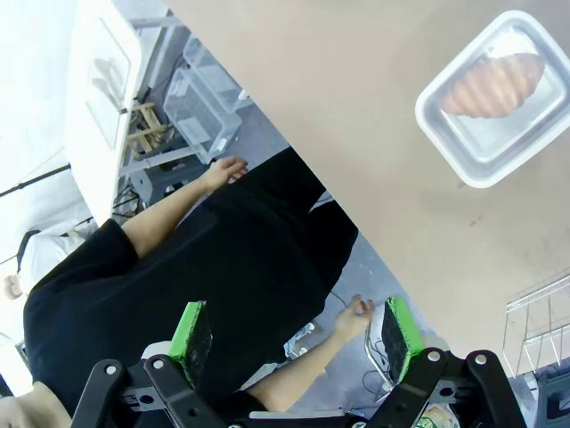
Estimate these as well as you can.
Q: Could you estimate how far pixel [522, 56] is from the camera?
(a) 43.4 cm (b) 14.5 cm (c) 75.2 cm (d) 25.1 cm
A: (d) 25.1 cm
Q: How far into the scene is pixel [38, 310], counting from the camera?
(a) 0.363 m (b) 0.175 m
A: (a) 0.363 m
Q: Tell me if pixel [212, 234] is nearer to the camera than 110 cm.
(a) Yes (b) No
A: (a) Yes
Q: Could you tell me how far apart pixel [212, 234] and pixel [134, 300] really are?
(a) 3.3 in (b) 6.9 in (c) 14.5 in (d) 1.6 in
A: (b) 6.9 in
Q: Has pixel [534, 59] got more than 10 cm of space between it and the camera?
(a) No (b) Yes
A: (b) Yes
